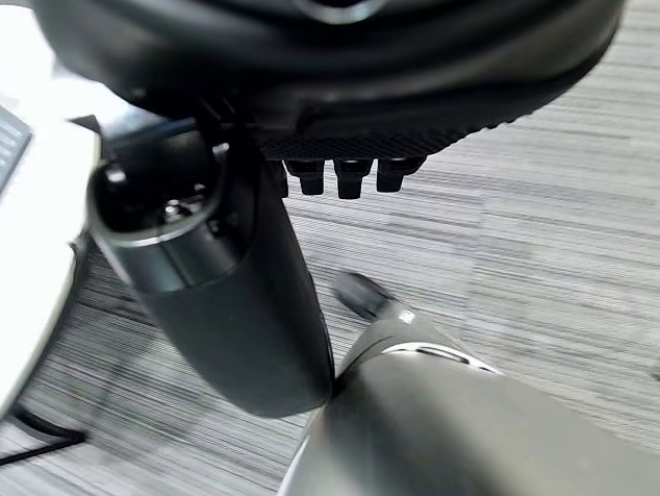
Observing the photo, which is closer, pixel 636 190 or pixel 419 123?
pixel 419 123

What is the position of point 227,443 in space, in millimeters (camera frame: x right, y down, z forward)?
(-208, 397, 622)

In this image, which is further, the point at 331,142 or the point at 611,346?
the point at 611,346

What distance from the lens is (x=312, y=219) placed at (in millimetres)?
744

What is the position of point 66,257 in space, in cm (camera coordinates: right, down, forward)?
(-33.1, 1.3, 39.1)

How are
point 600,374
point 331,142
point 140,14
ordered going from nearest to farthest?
point 140,14 < point 331,142 < point 600,374

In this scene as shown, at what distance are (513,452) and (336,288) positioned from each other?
60.9 centimetres

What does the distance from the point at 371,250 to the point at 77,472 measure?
2.677 feet

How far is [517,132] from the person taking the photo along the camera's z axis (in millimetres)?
706

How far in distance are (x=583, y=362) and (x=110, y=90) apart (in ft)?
2.40

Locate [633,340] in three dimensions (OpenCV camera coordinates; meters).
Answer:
(0.534, 0.162, 0.542)

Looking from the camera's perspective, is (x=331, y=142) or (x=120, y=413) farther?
(x=120, y=413)

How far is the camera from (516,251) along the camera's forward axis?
0.63 metres

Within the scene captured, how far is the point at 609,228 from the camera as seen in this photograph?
0.60 meters

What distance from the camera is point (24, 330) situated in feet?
1.21

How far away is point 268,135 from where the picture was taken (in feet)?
0.20

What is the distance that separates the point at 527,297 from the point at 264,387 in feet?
2.15

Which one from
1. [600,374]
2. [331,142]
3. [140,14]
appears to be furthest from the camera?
[600,374]

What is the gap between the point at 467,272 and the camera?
63.3 centimetres

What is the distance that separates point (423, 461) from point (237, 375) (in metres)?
0.05

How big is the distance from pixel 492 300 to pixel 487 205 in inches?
7.90

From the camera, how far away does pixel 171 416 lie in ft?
2.17

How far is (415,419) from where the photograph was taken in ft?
0.29
